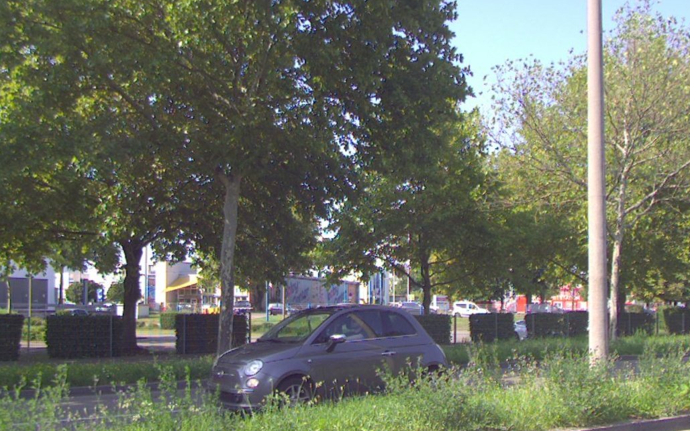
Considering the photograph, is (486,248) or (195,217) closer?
(195,217)

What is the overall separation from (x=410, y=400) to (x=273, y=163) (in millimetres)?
17645

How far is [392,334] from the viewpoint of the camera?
9205 mm

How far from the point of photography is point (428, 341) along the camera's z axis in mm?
9526

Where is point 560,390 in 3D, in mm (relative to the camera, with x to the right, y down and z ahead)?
(2242, 1759, 6933)

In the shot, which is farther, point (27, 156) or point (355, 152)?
point (355, 152)

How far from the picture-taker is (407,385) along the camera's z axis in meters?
6.18

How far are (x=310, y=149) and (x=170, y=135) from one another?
20.0 feet

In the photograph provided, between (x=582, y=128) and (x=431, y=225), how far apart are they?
2042 centimetres

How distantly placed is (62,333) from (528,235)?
22.7m

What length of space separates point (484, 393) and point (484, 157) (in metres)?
21.7

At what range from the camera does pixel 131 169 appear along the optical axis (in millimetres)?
16505

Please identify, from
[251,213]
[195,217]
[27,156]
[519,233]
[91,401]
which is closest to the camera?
[91,401]

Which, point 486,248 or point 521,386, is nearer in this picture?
point 521,386

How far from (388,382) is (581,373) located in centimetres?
217

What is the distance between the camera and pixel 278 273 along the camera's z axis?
2747 cm

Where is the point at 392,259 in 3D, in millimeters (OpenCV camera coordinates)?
(2416, 2222, 34568)

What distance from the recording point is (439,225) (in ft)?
98.6

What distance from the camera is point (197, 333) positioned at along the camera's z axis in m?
22.6

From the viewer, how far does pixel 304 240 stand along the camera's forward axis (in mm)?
28053

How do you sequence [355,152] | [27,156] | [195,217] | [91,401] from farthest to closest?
1. [195,217]
2. [355,152]
3. [27,156]
4. [91,401]

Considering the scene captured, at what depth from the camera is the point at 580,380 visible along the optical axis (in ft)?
23.0

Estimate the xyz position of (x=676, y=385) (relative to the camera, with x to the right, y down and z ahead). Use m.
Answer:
(4.06, 2.02, 8.30)
